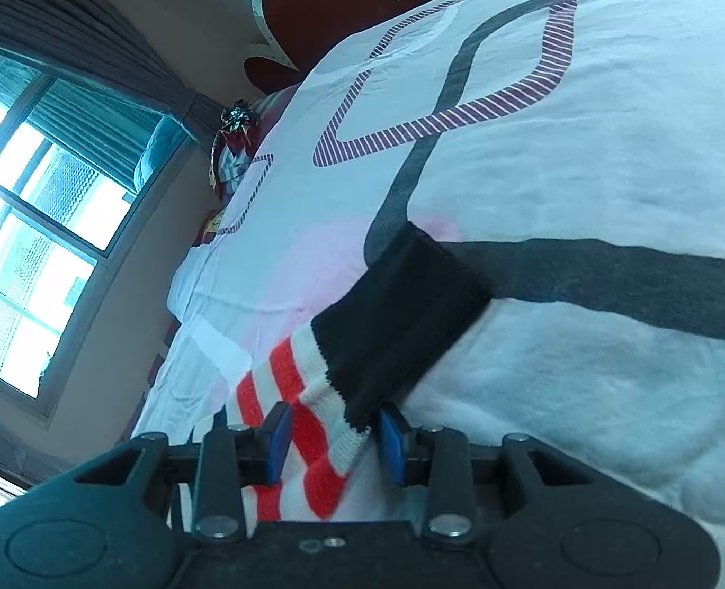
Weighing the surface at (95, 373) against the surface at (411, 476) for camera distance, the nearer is the surface at (411, 476).
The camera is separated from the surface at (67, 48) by 122 cm.
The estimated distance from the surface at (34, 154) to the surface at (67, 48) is 57 cm.
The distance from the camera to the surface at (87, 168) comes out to 162 cm.
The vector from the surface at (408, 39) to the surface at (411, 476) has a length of 41 cm.
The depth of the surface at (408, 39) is 35 cm.
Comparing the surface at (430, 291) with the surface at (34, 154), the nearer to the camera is the surface at (430, 291).
